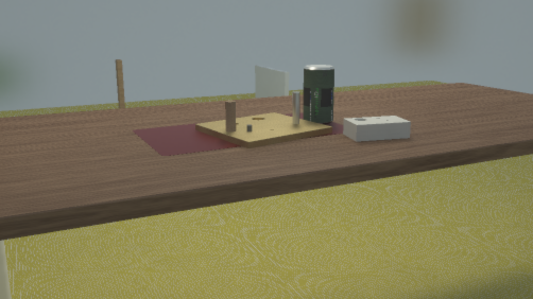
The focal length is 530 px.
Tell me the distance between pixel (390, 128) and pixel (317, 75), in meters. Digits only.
0.198
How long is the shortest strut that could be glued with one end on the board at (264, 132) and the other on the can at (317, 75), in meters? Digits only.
0.014
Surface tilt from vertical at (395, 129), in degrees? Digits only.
0
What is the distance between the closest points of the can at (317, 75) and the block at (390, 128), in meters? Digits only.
0.089
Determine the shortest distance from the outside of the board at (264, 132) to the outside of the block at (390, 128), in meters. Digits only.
0.023
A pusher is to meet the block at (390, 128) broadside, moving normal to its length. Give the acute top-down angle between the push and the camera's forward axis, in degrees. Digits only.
14
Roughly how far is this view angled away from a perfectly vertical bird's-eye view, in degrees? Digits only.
75
